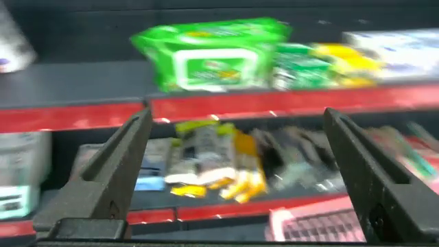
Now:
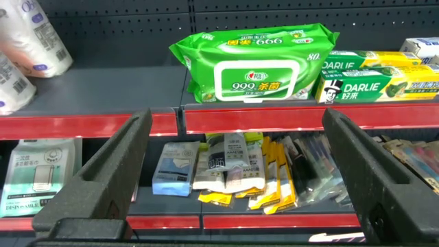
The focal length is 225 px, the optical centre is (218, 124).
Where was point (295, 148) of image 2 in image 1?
[265, 139]
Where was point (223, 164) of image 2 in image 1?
[196, 157]
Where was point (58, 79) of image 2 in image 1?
[20, 74]
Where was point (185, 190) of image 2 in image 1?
[159, 184]
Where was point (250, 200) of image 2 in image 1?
[223, 190]
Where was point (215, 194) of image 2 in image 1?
[189, 187]
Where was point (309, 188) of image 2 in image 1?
[276, 175]
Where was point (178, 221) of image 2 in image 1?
[152, 215]
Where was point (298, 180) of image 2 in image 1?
[267, 168]
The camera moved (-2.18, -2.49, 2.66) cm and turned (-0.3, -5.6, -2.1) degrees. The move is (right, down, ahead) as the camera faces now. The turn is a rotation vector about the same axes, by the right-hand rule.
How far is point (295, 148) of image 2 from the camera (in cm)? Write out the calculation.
Same point in image 1: (265, 139)
Lens distortion: small
Without the rotation = (265, 139) rotated by (0.3, 5.6, 2.1) degrees = (288, 140)
Disparity in y = 140 − 148 = -8 px, too small to triangulate
Depth by eye ≈ 84.2 cm
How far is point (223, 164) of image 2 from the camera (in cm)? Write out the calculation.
Same point in image 1: (196, 157)
Lens distortion: small
Without the rotation = (196, 157) rotated by (0.3, 5.6, 2.1) degrees = (217, 155)
Disparity in y = 155 − 164 = -9 px, too small to triangulate
Depth by eye ≈ 67.8 cm
